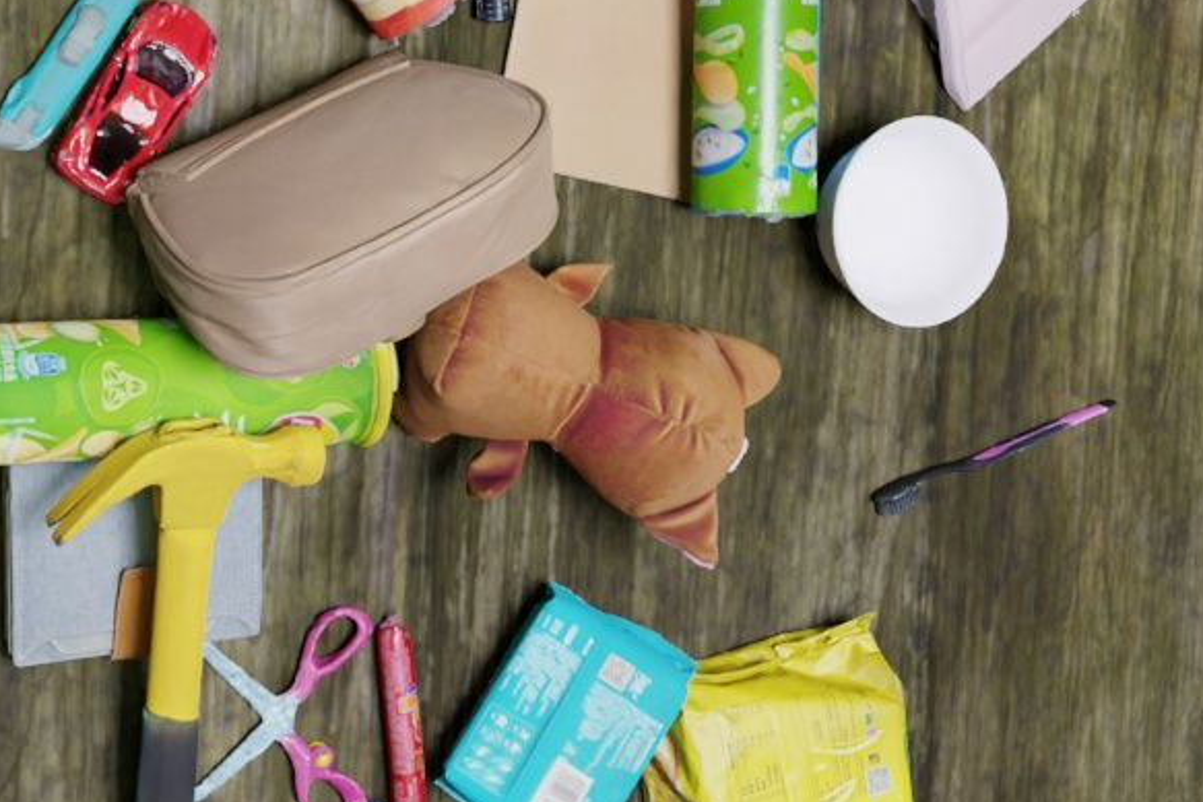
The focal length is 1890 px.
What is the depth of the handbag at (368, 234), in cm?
91.9
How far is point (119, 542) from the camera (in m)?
0.927
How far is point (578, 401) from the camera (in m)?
0.927
